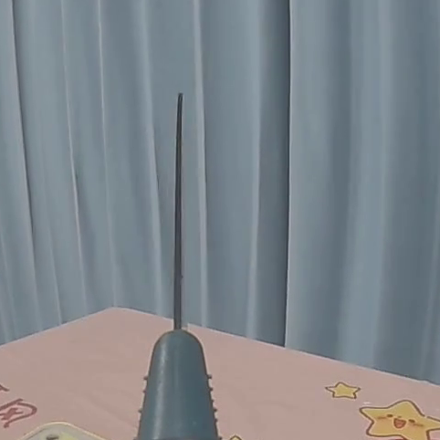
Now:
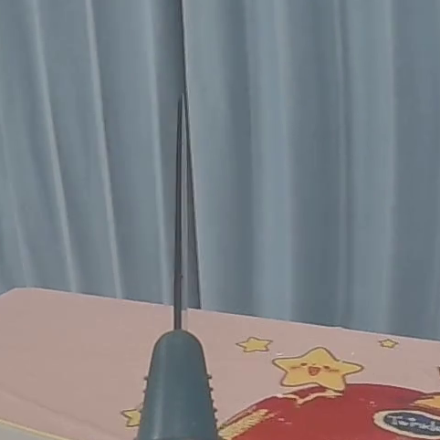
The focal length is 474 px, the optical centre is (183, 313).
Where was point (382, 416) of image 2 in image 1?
out of view
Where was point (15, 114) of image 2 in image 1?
[119, 136]
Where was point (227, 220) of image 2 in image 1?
[320, 259]
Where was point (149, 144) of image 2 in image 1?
[249, 178]
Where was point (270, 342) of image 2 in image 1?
[358, 390]
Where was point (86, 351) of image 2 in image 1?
hidden
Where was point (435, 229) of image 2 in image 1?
out of view
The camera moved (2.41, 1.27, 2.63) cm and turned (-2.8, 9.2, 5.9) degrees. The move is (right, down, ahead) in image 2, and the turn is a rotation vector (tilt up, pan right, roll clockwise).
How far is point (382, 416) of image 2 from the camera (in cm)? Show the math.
Same point in image 1: out of view, so can't triangulate
Estimated depth ≈ 35.2 cm
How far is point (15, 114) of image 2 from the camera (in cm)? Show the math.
Same point in image 1: (119, 136)
Lens distortion: too large to triangulate
Estimated depth ≈ 134.7 cm
